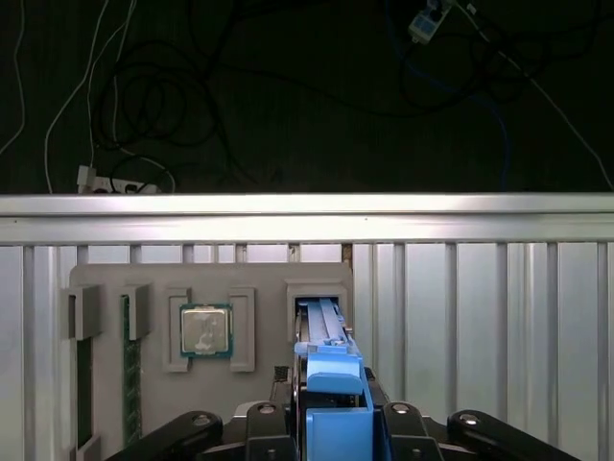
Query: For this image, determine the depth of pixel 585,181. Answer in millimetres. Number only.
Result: 1157
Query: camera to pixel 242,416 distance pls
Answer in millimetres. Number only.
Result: 111
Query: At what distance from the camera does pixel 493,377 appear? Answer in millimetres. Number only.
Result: 293
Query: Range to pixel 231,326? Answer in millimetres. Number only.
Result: 271
